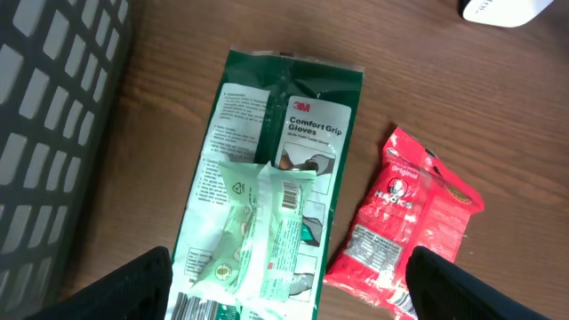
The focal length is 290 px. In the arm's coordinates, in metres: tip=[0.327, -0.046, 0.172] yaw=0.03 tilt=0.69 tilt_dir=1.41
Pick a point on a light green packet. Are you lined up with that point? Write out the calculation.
Light green packet: at (245, 276)
Spot straight below the gripper: (258, 241)
Error right in the picture ≈ -0.009 m
Error up in the picture ≈ -0.026 m
Picture right, in the arm's axes = (cos(yaw), sin(yaw)) = (cos(0.03), sin(0.03)) = (1.000, 0.030)
Picture up, in the arm's axes = (-sin(yaw), cos(yaw)) = (-0.030, 1.000)
Move = error right * picture right + error up * picture up = -0.009 * (1.000, 0.030) + (-0.026) * (-0.030, 1.000) = (-0.008, -0.026) m
Goal = tip + move = (0.327, -0.046) + (-0.008, -0.026) = (0.319, -0.072) m
Length of the move = sqrt((-0.008)^2 + (-0.026)^2) = 0.027 m
Lined up (within 0.02 m)? 0.027 >= 0.02, so no
